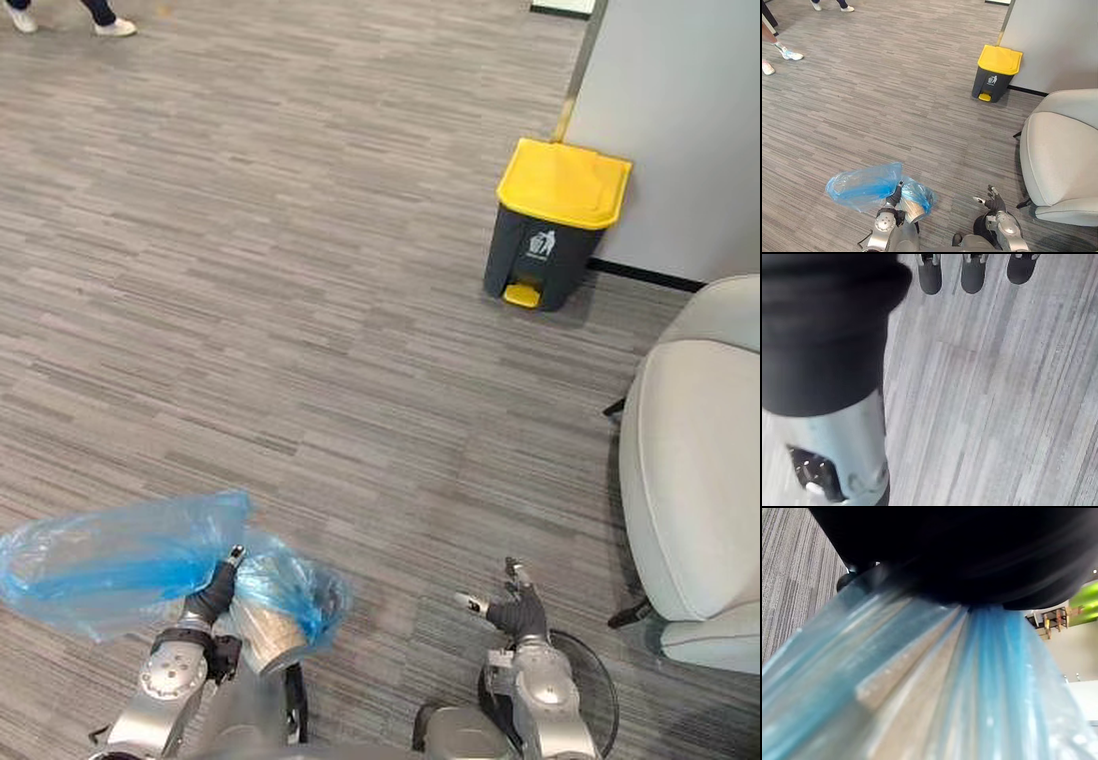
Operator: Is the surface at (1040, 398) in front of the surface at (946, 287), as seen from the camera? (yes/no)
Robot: yes
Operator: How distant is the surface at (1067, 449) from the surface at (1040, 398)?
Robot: 4.7 inches
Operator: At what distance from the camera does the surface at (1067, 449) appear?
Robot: 24.6 inches
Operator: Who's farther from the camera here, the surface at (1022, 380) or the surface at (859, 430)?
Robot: the surface at (1022, 380)
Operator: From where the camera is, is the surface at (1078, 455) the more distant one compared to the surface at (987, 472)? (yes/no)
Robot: no
